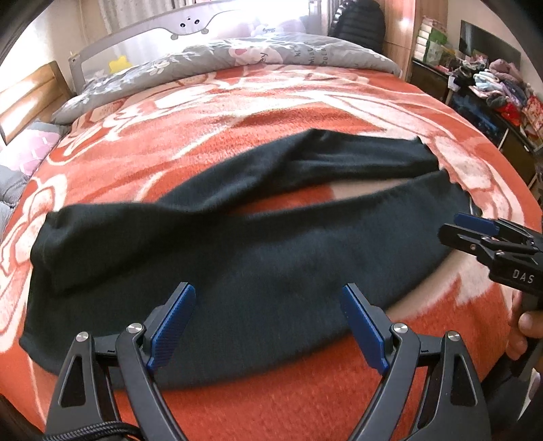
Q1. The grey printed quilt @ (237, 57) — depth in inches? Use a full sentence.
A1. Looking through the camera, the grey printed quilt @ (237, 57) is about 26.8 inches away.

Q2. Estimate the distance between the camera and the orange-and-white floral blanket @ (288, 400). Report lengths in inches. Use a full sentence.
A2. The orange-and-white floral blanket @ (288, 400) lies at roughly 5.4 inches from the camera.

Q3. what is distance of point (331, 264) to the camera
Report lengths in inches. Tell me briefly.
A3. Point (331, 264) sits 7.9 inches from the camera.

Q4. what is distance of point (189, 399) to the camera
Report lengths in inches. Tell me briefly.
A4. The distance between the lens and point (189, 399) is 5.4 inches.

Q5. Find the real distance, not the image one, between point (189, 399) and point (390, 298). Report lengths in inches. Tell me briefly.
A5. The distance of point (189, 399) from point (390, 298) is about 8.7 inches.

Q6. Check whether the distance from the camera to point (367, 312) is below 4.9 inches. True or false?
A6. True

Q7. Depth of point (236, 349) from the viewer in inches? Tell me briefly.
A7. Point (236, 349) is at a depth of 6.5 inches.

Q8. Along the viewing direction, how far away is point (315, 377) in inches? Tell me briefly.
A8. Point (315, 377) has a depth from the camera of 5.8 inches.

